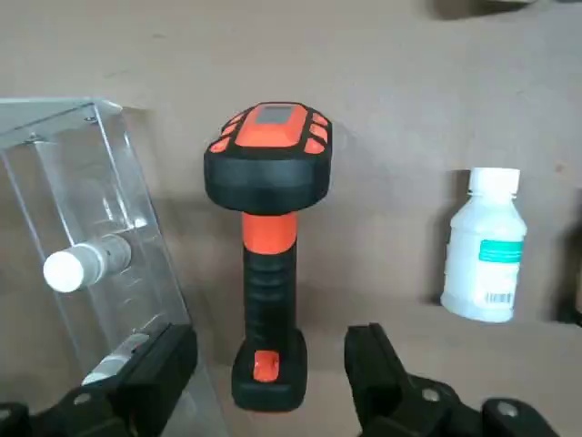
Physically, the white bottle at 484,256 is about 9.8 centimetres in length.
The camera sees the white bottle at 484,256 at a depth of 22.3 centimetres.
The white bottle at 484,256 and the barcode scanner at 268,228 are 14.0 centimetres apart.
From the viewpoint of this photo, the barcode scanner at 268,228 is 19.1 centimetres away.
